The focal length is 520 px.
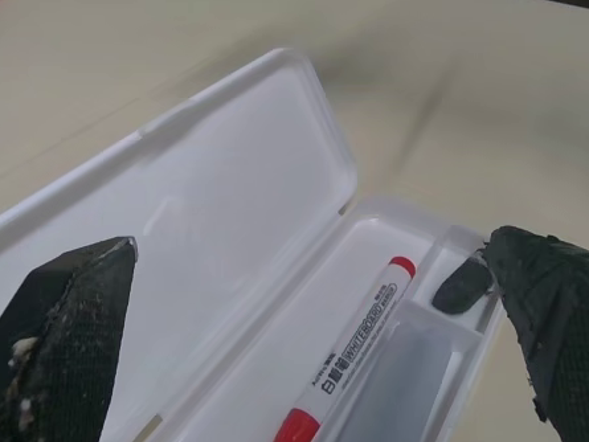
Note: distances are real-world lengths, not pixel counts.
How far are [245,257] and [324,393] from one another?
0.212 feet

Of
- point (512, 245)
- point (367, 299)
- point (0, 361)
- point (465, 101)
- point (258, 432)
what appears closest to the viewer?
point (0, 361)

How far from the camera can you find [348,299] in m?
0.25

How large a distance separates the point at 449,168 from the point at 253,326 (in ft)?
0.56

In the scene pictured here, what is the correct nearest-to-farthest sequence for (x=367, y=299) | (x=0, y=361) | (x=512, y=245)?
(x=0, y=361)
(x=512, y=245)
(x=367, y=299)

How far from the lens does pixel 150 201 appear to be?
0.19m

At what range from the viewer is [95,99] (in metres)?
0.38

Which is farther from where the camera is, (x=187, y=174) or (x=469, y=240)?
(x=469, y=240)

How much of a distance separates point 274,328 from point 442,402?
0.07 m

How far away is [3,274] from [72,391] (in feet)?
0.34

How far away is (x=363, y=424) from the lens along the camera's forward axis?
0.20 meters

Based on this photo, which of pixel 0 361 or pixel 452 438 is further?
pixel 452 438

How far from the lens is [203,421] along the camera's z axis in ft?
0.65

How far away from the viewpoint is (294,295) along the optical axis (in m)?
0.24

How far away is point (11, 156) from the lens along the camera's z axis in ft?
1.06

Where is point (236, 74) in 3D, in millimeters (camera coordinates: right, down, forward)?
(-26, -64, 228)

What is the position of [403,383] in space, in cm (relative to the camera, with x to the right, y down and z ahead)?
(4.3, 6.5, 21.3)

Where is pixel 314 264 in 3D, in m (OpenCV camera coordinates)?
(0.009, 0.021, 0.260)

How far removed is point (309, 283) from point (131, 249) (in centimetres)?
16.2

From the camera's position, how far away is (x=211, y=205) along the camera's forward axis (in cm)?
21.5

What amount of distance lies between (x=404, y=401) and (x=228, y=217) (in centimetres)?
10.1

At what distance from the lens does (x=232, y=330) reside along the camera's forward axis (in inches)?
8.68

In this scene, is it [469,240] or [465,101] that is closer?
[469,240]
